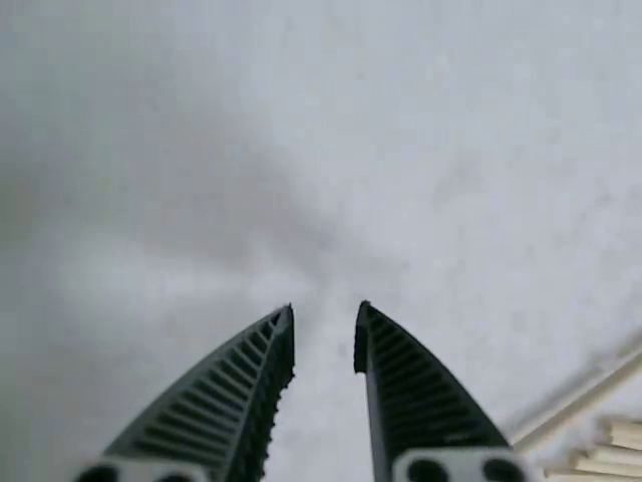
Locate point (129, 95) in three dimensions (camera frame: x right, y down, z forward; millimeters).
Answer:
(-50, -38, 118)

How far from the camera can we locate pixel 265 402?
99 mm

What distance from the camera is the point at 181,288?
0.142 metres

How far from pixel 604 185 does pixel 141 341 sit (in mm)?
149

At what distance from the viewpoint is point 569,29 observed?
11.1cm

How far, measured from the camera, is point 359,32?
11.2 centimetres

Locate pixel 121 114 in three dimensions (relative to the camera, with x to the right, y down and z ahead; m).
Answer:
(-0.053, -0.034, 0.120)

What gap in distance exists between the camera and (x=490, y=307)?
0.144 meters

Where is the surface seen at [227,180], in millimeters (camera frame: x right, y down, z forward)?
(-26, -17, 127)

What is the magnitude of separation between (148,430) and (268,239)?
64mm

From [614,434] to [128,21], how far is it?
0.200 metres

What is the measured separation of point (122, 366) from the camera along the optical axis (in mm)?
155

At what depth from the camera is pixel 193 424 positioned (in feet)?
0.282

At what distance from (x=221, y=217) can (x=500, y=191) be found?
8.0cm

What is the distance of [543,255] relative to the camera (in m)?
0.136

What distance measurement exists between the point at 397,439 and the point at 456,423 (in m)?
0.012

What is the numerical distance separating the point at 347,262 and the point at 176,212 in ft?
0.173

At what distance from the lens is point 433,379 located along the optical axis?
0.321 ft
